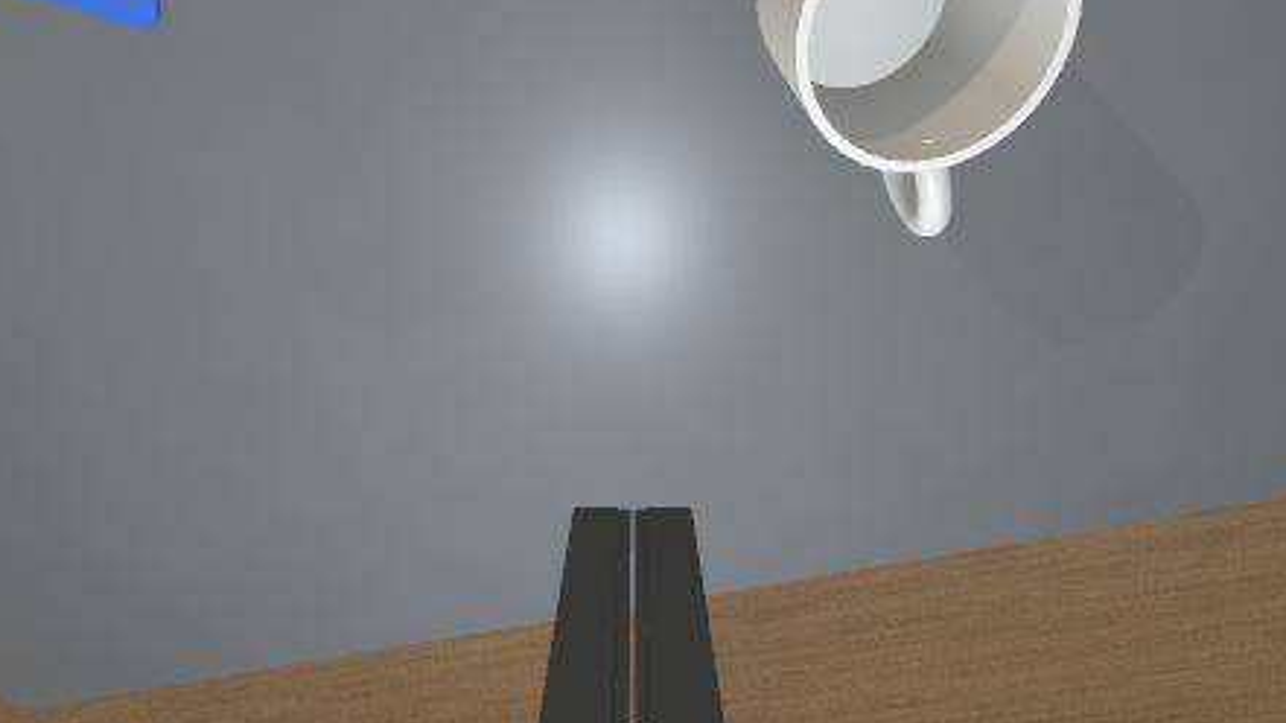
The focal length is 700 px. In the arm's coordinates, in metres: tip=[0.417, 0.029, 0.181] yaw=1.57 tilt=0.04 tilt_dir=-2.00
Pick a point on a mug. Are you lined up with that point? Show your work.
Mug: at (920, 21)
Going straight down, the gripper lands at: (651, 177)
Error right in the picture ≈ 0.095 m
Error up in the picture ≈ 0.060 m
Picture right, in the arm's axes = (cos(yaw), sin(yaw)) = (cos(1.57), sin(1.57)) = (0.001, 1.000)
Picture up, in the arm's axes = (-sin(yaw), cos(yaw)) = (-1.000, 0.001)
Move = error right × picture right + error up × picture up = 0.095 × (0.001, 1.000) + 0.060 × (-1.000, 0.001) = (-0.060, 0.095) m
New position = tip + move = (0.417, 0.029) + (-0.060, 0.095) = (0.357, 0.124) m
Distance to move = √((-0.060)² + 0.095²) = 0.112 m
Lined up (within 0.02 m)? 0.112 ≥ 0.02, so no
